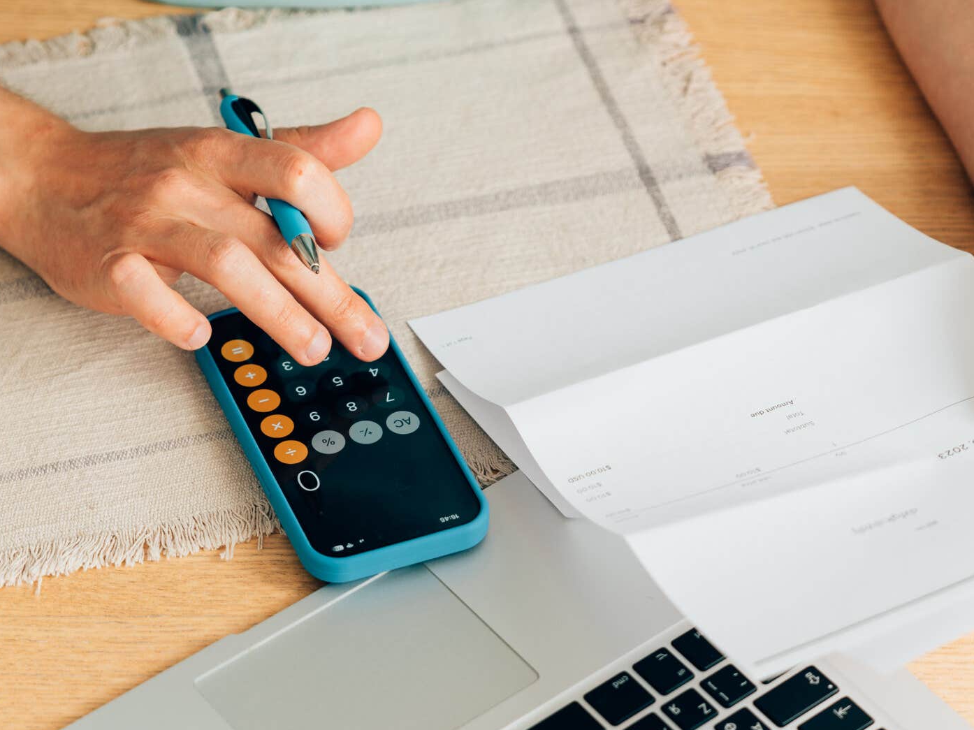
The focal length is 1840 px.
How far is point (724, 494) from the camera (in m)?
0.778
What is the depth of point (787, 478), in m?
0.785
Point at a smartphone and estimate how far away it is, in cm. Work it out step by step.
Location: (343, 454)
Edge pixels: (211, 328), (458, 550)
Apparent size = √((458 − 211)² + (550 − 328)²) = 332 px
Real size ≈ 14.6 cm
Distance = focal length × real size / apparent size = 1840 × 14.6 / 332 = 80.9 cm
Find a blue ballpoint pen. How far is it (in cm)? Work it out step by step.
Location: (281, 209)
Edge pixels: (227, 89), (314, 271)
Apparent size = √((314 − 227)² + (271 − 89)²) = 202 px
Real size ≈ 10.0 cm
Distance = focal length × real size / apparent size = 1840 × 10.0 / 202 = 91.1 cm
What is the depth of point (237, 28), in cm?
104.0
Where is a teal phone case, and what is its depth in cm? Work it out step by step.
Location: (295, 527)
Edge pixels: (195, 355), (452, 552)
Apparent size = √((452 − 195)² + (552 − 355)²) = 324 px
Real size ≈ 13.7 cm
Distance = focal length × real size / apparent size = 1840 × 13.7 / 324 = 77.8 cm
